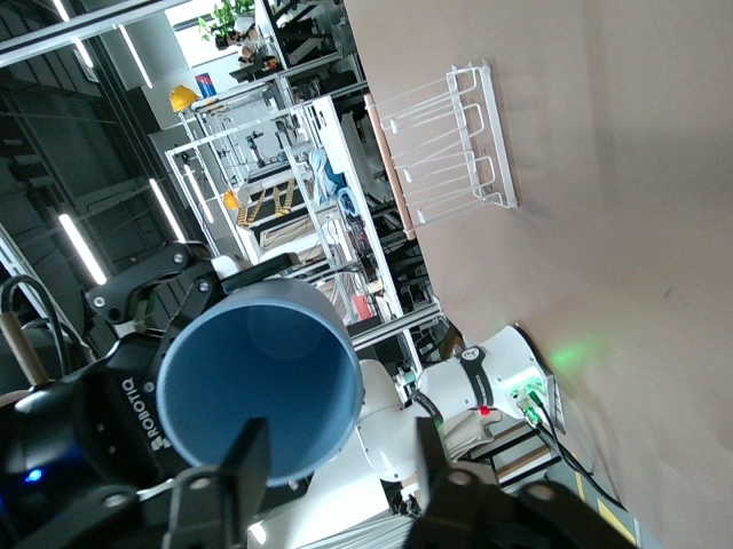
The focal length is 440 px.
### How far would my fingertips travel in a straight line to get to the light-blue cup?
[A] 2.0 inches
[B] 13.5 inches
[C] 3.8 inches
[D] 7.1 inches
C

